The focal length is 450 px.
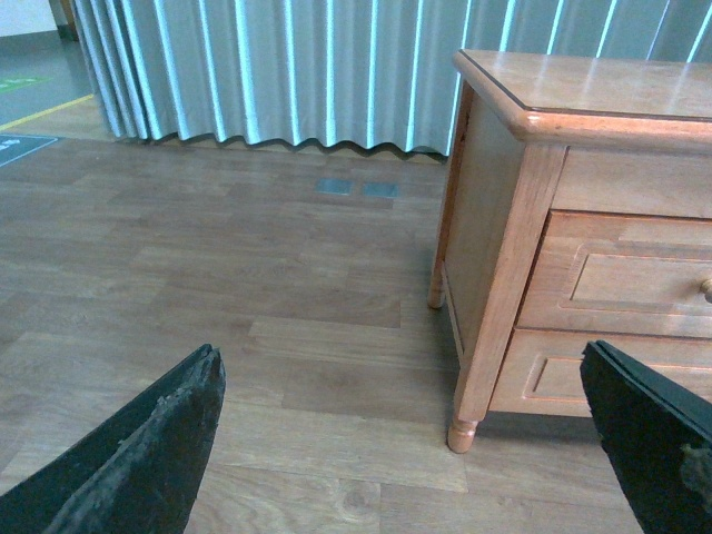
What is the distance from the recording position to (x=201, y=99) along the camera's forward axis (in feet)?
5.94

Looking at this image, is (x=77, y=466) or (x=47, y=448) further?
(x=47, y=448)

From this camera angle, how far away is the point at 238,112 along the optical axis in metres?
1.84

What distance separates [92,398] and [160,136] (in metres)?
1.47

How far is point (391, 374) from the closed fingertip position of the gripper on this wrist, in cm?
73.5

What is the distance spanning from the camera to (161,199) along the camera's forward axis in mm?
1461

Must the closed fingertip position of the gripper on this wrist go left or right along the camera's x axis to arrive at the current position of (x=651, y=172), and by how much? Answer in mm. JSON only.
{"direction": "right", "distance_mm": 262}

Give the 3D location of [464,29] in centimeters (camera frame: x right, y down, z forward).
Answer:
(39.6, -89.0, 160.1)

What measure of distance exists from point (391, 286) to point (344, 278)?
116mm

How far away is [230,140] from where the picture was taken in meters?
1.97

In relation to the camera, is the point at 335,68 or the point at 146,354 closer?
the point at 146,354

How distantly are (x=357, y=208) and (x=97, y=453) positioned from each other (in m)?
1.39

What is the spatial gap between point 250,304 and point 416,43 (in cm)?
122.6

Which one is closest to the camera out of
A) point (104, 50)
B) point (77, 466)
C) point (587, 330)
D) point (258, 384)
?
point (77, 466)

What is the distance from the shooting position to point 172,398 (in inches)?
3.04

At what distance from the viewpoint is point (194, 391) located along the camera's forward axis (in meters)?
0.08

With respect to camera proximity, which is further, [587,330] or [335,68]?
[335,68]

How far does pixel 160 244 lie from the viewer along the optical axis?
120.5cm

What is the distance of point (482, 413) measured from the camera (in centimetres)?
61.2

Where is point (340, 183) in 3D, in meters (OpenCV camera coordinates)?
(-0.053, -0.332, 1.617)

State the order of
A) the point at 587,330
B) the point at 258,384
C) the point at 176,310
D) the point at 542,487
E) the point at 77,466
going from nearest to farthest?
1. the point at 77,466
2. the point at 587,330
3. the point at 542,487
4. the point at 258,384
5. the point at 176,310

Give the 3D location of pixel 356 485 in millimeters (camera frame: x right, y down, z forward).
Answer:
(1, 302, 631)

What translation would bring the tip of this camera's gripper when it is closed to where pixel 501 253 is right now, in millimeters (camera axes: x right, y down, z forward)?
(142, -40, 361)

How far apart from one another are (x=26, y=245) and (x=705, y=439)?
145.7 cm

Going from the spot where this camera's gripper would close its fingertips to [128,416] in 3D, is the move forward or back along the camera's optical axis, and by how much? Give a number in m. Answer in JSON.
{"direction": "back", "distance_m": 0.029}

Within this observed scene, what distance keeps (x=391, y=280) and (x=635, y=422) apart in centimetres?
99.8

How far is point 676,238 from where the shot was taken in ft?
1.46
